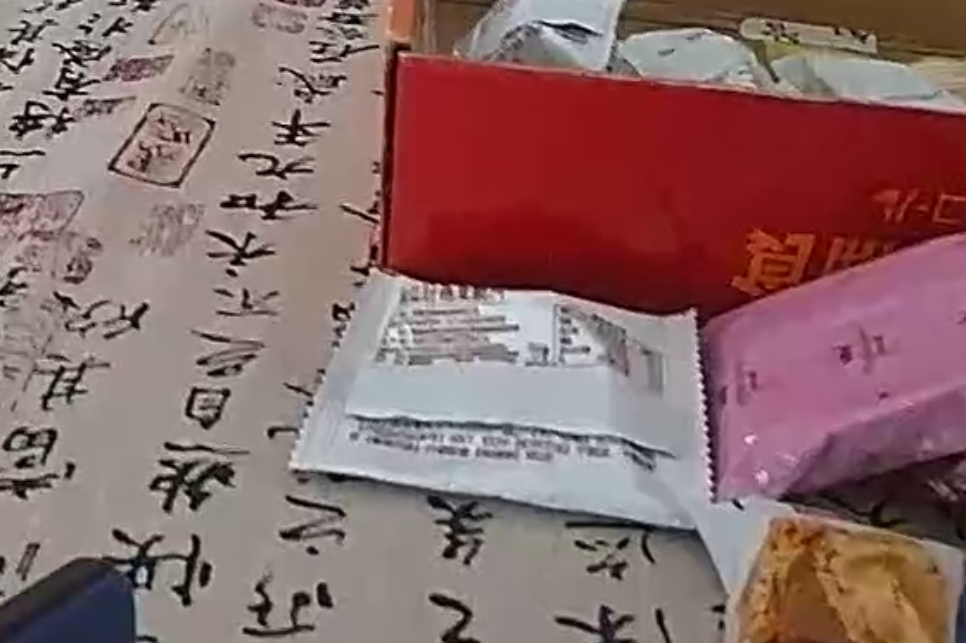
Operator: Scanning the image column by column from left to right, which do you reach first, the white packet seen at column 486, row 393 or the pink packet seen at column 918, row 353?
Robot: the white packet
Operator: If the pink packet seen at column 918, row 353 were pushed straight toward the white packet seen at column 486, row 393, which way would it move from the camera's view, left or right?
Robot: left
